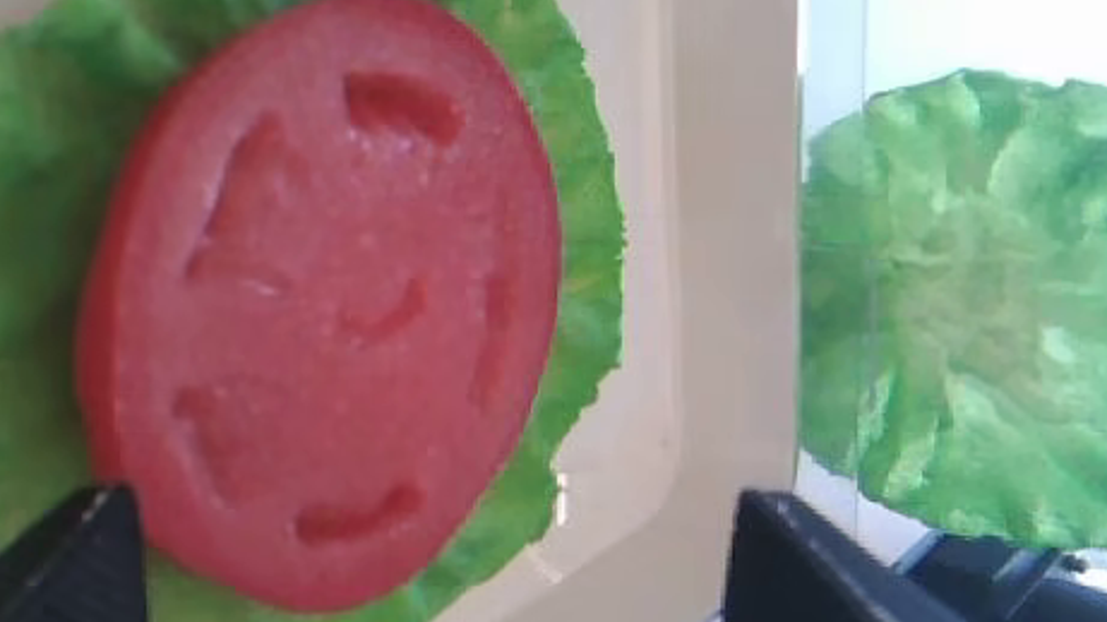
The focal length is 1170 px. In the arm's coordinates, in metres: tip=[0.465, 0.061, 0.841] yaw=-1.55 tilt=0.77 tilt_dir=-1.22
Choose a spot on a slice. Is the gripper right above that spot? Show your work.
Slice: pixel (318, 306)
Going straight down, the gripper lands at: (244, 461)
Error right in the image: about 0.011 m
Error up in the image: about 0.019 m
Image right, in the arm's axes = (cos(yaw), sin(yaw)) = (cos(-1.55), sin(-1.55)) = (0.021, -1.000)
Image up, in the arm's axes = (-sin(yaw), cos(yaw)) = (1.000, 0.021)
Move = error right * image right + error up * image up = 0.011 * (0.021, -1.000) + 0.019 * (1.000, 0.021) = (0.019, -0.011) m
Target = tip + move = (0.465, 0.061) + (0.019, -0.011) = (0.484, 0.050) m
Distance to move = sqrt(0.019^2 + (-0.011)^2) = 0.022 m
Lined up (within 0.02 m)? 0.022 >= 0.02, so no
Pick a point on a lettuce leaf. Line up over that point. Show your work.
Lettuce leaf: pixel (1000, 222)
Going straight down, the gripper lands at: (244, 461)
Error right in the image: about 0.202 m
Error up in the image: about 0.015 m
Image right, in the arm's axes = (cos(yaw), sin(yaw)) = (cos(-1.55), sin(-1.55)) = (0.021, -1.000)
Image up, in the arm's axes = (-sin(yaw), cos(yaw)) = (1.000, 0.021)
Move = error right * image right + error up * image up = 0.202 * (0.021, -1.000) + 0.015 * (1.000, 0.021) = (0.019, -0.202) m
Target = tip + move = (0.465, 0.061) + (0.019, -0.202) = (0.484, -0.141) m
Distance to move = sqrt(0.019^2 + (-0.202)^2) = 0.203 m
Lined up to begin with (within 0.02 m)? 0.203 >= 0.02, so no
